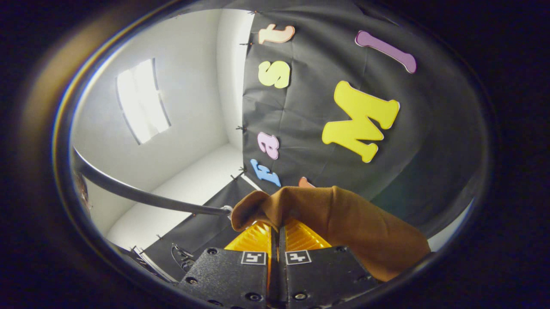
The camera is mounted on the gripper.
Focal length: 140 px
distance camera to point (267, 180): 1.2 meters
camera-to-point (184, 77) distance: 1.2 meters
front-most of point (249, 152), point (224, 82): point (249, 152)
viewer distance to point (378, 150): 0.5 meters
